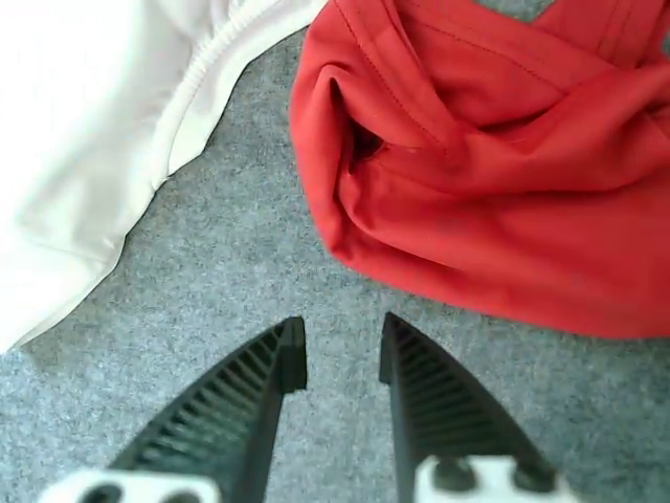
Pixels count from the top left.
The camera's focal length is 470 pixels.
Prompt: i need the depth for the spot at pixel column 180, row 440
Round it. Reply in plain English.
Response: I'd estimate 9cm.

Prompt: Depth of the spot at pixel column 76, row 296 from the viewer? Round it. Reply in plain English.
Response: 26cm.

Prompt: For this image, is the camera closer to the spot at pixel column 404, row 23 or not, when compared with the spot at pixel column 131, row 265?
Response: yes

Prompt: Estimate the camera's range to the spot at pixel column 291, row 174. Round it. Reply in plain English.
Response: Roughly 25cm from the viewpoint.

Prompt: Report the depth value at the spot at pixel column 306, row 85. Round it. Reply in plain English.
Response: About 20cm from the camera.

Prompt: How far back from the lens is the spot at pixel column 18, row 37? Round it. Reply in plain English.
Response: About 20cm from the camera.

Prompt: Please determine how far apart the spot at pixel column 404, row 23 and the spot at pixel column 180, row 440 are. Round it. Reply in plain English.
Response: ~20cm

